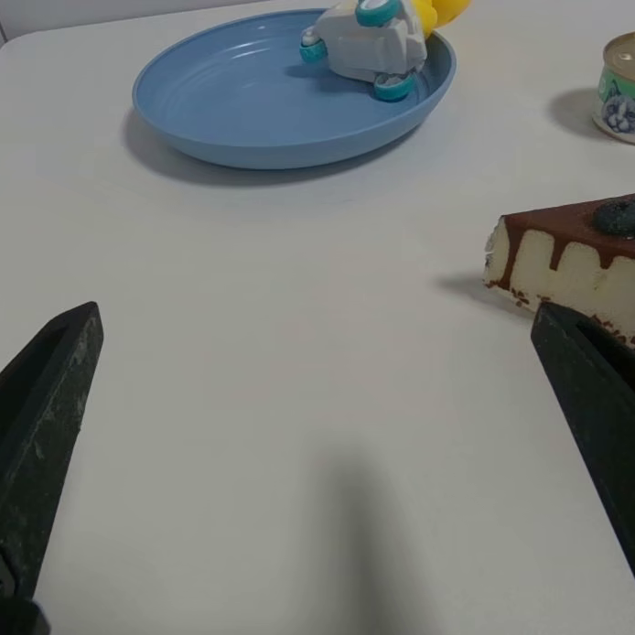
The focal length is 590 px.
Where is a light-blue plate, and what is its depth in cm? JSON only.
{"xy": [255, 111], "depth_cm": 37.9}
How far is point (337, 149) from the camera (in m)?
0.305
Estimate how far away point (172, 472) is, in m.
0.203
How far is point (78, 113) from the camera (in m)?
0.420
